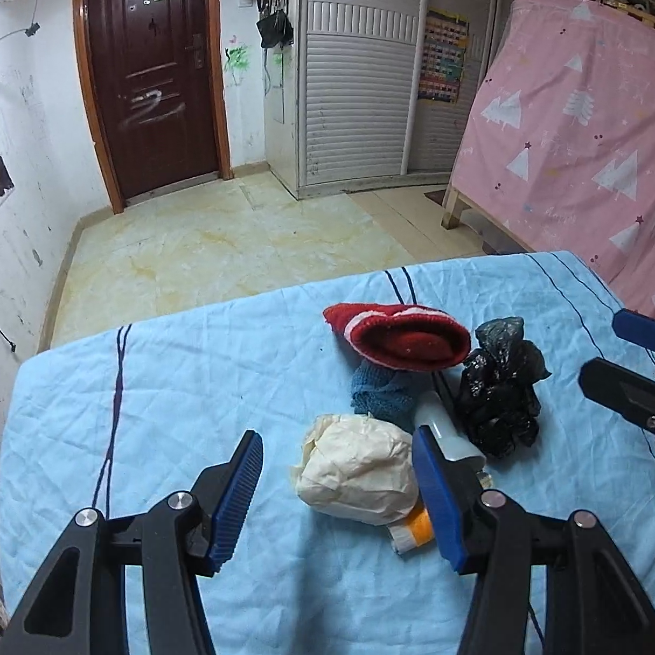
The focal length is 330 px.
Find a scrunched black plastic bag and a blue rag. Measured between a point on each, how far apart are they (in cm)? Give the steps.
Scrunched black plastic bag: at (500, 397), depth: about 15.0 cm
Blue rag: at (382, 397), depth: about 16.0 cm
Difference across the image: about 6.0 cm
Depth difference = 16.0 - 15.0 = 1.0 cm
Straight-line distance = sqrt(difference across the image^2 + depth difference^2) = sqrt(6.0^2 + 1.0^2) = 6.1 cm
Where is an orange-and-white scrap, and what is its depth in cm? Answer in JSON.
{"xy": [414, 529], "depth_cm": 12.9}
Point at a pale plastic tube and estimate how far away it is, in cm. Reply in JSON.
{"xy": [446, 435], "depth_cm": 14.9}
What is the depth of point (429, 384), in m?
0.167
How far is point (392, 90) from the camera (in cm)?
144.7
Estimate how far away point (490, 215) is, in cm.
137.5
